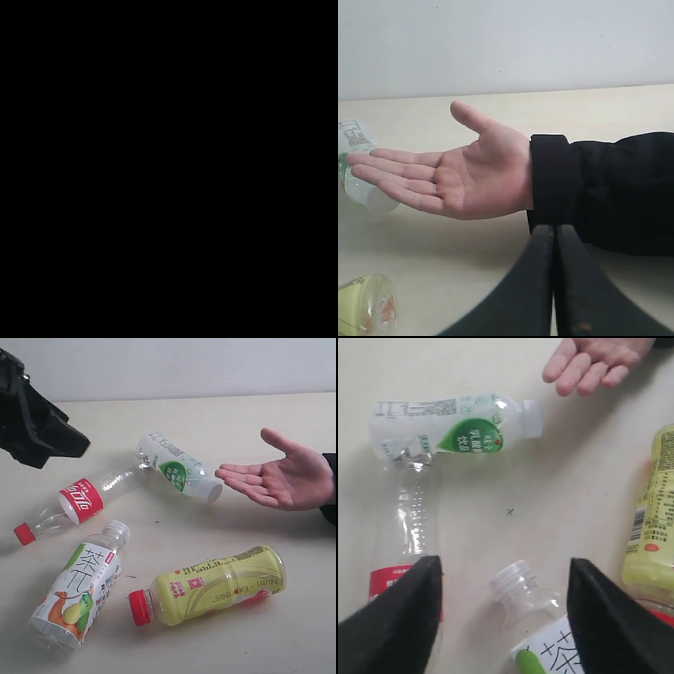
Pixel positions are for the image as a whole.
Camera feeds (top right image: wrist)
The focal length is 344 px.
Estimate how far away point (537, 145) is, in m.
0.29
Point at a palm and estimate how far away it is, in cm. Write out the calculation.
Location: (450, 176)
Edges: (351, 169), (529, 155)
Size in the image = sqrt((529 - 351)**2 + (169 - 155)**2) = 179 px
Real size ~ 15.7 cm
Distance = focal length * real size / size in the image = 344 * 15.7 / 179 = 30.2 cm
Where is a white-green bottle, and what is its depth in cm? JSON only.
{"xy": [348, 140], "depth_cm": 43.0}
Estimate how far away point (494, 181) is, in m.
0.29
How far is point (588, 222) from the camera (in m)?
0.28
